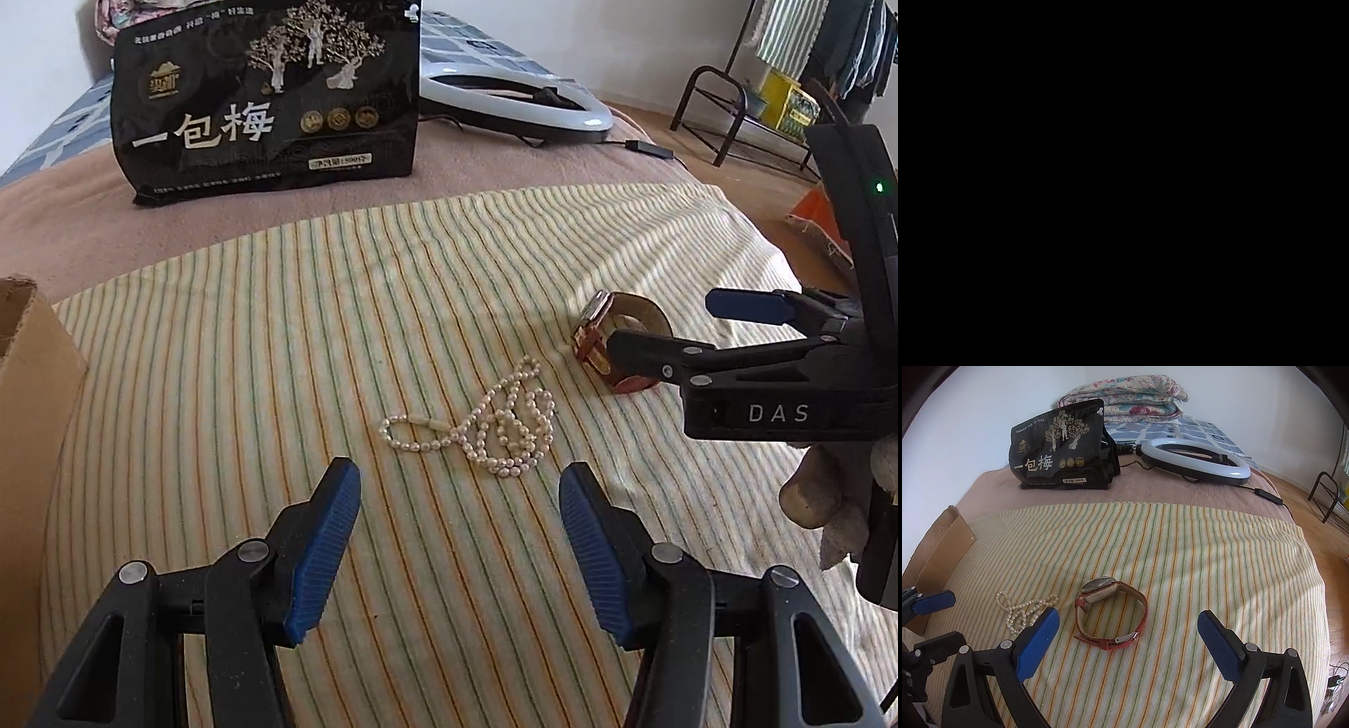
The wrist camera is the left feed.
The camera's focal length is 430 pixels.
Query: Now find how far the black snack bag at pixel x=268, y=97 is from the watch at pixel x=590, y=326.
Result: Around 10.4 in
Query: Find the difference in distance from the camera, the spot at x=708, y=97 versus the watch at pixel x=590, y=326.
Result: Around 42.9 in
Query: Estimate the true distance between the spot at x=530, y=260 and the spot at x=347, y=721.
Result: Around 10.0 in
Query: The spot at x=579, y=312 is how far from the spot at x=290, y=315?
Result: Around 6.3 in
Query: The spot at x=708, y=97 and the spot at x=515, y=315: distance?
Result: Around 73.3 in
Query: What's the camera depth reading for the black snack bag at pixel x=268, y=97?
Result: Around 9.5 in
